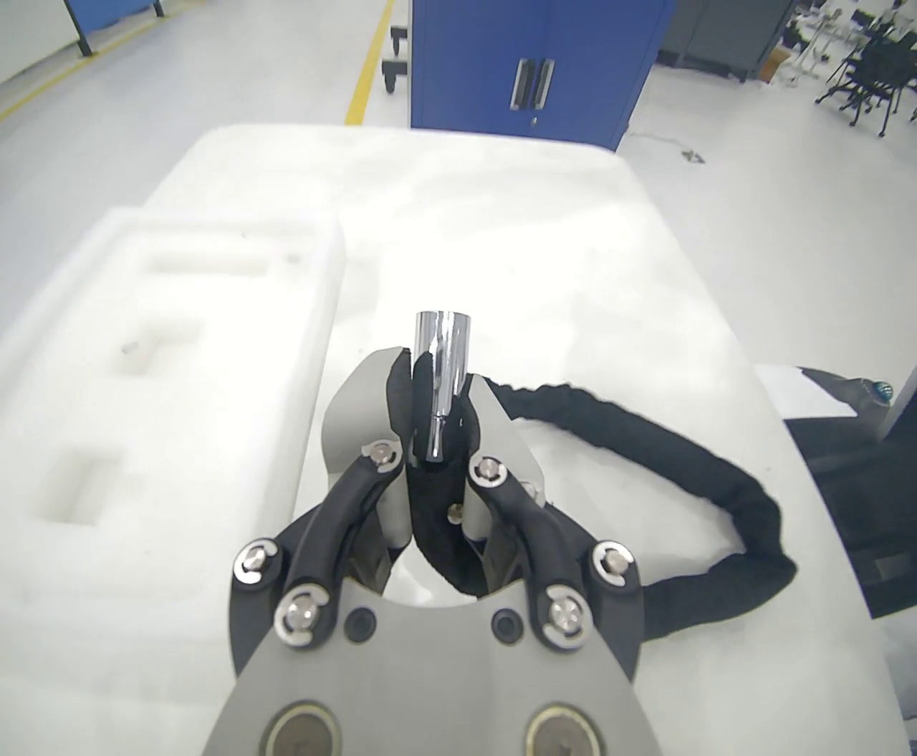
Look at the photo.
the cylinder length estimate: 2 inches.
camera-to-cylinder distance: 4 inches.
